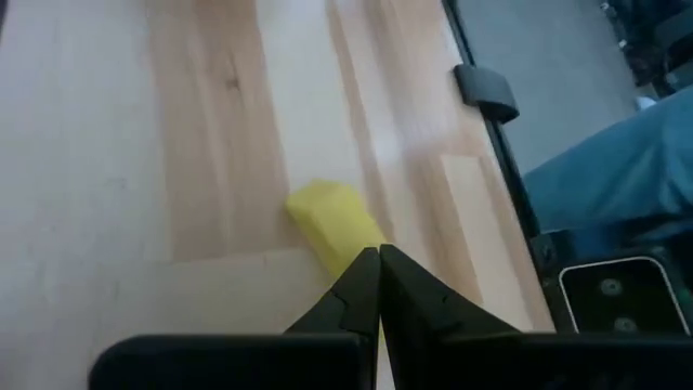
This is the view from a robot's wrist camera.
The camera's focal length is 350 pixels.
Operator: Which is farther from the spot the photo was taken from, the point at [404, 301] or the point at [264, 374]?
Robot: the point at [404, 301]
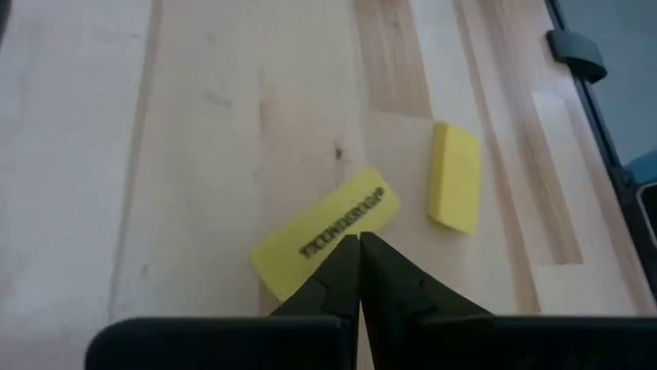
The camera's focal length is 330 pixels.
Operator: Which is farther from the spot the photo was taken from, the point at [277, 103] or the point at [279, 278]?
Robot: the point at [277, 103]
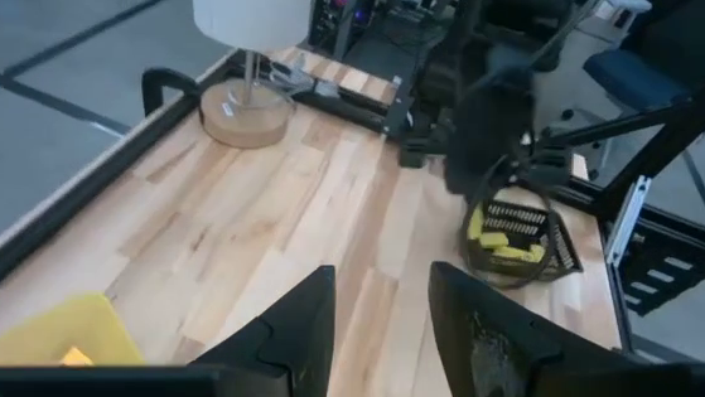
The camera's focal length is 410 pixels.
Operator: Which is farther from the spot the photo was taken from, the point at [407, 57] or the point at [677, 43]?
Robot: the point at [407, 57]
